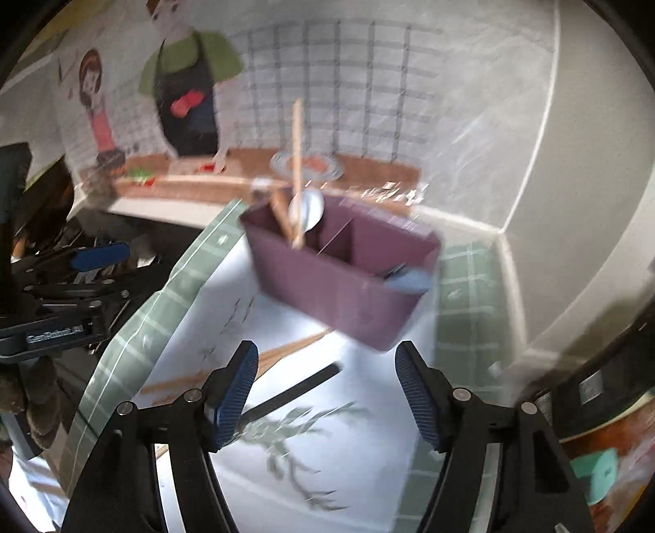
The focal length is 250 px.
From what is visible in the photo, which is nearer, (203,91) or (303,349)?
(303,349)

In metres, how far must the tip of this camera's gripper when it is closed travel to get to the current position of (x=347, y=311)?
0.109

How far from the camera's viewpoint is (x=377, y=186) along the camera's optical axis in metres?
0.337

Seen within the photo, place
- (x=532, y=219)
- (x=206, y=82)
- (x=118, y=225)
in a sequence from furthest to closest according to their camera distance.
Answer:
(x=118, y=225), (x=206, y=82), (x=532, y=219)

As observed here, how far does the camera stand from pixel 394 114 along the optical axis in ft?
0.836

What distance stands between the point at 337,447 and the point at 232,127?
1.470 feet

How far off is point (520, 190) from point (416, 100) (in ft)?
0.602

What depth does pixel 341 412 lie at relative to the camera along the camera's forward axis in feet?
0.713

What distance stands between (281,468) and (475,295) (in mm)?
291

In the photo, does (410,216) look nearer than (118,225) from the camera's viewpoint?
Yes

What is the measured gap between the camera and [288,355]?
10.11 inches

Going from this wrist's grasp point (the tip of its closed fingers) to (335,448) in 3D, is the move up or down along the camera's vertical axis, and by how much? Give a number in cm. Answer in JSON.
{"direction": "down", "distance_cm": 11.9}

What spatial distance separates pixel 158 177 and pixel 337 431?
601 mm

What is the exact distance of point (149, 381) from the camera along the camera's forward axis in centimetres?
22.4

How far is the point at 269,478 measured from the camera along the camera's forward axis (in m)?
0.170

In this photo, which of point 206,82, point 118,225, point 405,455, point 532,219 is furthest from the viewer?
point 118,225

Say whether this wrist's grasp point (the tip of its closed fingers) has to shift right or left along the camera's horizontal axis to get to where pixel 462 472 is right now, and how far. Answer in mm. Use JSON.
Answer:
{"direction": "right", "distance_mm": 32}

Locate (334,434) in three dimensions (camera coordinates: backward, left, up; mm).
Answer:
(-203, -7, -145)

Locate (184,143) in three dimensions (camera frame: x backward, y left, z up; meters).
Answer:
(-0.373, 0.271, 0.256)

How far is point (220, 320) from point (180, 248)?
0.564 ft

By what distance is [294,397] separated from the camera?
0.227m

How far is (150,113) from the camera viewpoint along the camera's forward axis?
1.081 feet

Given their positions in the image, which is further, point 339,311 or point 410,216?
point 410,216

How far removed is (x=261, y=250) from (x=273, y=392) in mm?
142

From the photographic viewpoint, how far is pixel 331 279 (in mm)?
214

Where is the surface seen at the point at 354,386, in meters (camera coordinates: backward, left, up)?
(-0.235, -0.028, -0.107)

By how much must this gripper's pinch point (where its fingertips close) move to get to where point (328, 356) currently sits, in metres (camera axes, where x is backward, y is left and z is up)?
(-0.127, -0.001, -0.045)
